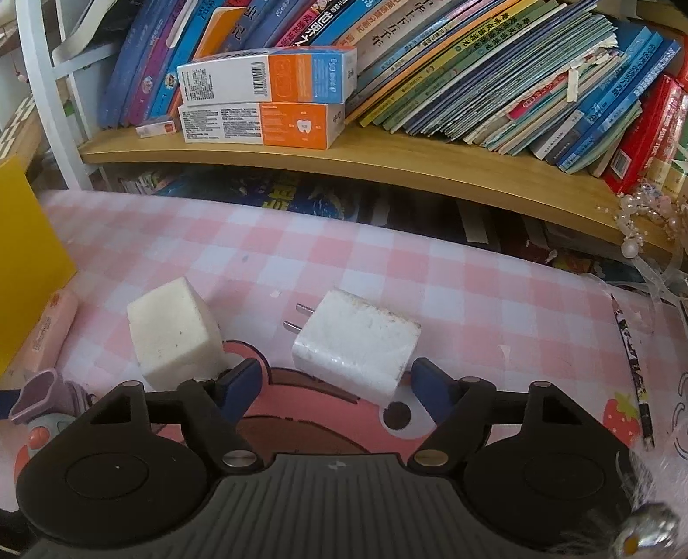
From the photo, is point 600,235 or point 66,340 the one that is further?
point 600,235

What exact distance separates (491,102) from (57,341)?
1.234ft

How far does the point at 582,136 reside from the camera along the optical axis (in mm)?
219

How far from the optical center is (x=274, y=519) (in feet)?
0.131

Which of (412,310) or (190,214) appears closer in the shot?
(412,310)

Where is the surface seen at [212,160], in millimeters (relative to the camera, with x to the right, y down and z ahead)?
(-117, -109, 264)

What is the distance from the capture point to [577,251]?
0.332 meters

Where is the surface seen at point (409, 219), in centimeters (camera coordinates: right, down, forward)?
(7.6, -7.1, 37.1)

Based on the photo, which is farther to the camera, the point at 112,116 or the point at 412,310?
the point at 112,116

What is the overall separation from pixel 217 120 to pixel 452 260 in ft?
0.736

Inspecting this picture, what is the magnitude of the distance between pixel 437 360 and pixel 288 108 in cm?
20.7

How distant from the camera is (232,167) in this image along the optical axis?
389 mm

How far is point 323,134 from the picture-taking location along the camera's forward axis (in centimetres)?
23.6

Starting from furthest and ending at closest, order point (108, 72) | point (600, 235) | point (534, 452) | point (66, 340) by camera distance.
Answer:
point (108, 72), point (600, 235), point (66, 340), point (534, 452)

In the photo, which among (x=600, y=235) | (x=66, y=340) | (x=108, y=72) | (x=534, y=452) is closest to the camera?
(x=534, y=452)

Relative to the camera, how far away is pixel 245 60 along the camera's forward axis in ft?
0.656

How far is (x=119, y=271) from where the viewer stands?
210 mm

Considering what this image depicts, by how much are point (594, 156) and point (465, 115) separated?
5.38 inches

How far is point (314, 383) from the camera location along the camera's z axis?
15.9 cm

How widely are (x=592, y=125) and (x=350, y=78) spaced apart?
22.2 centimetres

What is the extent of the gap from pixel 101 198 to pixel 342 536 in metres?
0.394

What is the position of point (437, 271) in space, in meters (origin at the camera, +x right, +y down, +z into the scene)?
(0.063, -0.005, 0.212)

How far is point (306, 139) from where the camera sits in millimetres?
242
